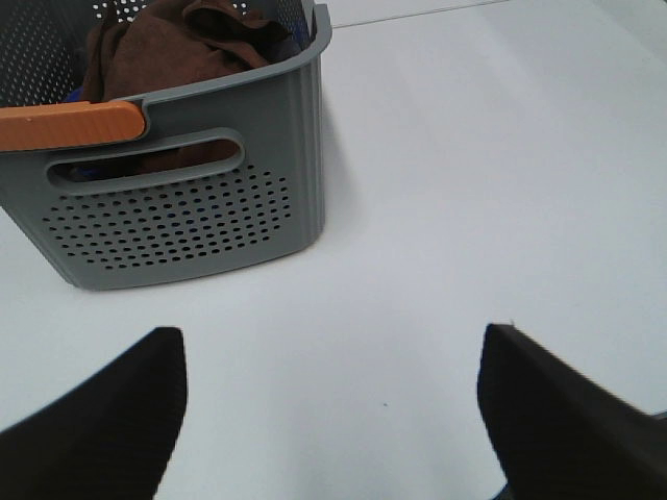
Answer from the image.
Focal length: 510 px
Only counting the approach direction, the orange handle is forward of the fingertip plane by nineteen centimetres.
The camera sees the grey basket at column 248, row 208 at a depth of thirty-eight centimetres.
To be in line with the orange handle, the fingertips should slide fourteen centimetres left.
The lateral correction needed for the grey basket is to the left.
